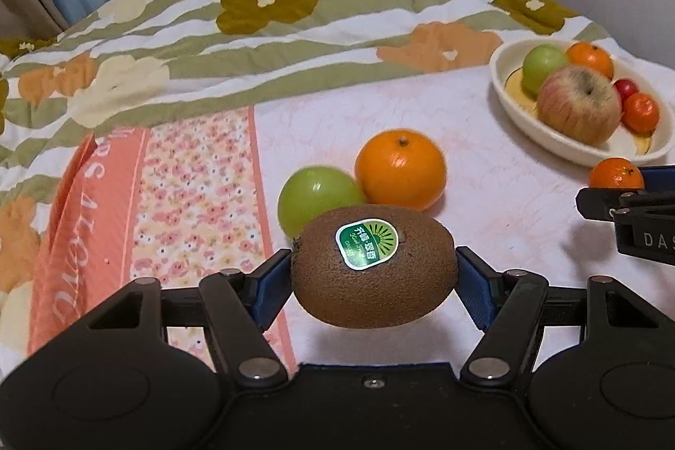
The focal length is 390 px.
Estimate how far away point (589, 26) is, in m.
0.78
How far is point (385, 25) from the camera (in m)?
0.81
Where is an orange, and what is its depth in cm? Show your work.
Location: (399, 169)
Edge pixels: (356, 160), (446, 176)
Size in pixels = √((446 - 356)² + (176 - 160)²) = 91 px
True size ≈ 5.9 cm
Distance from the camera = focal length × true size / size in pixels = 390 × 5.9 / 91 = 25.3 cm
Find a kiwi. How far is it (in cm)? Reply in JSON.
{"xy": [390, 280], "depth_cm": 12.2}
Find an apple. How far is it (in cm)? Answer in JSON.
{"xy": [579, 103], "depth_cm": 26.1}
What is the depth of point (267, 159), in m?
0.31
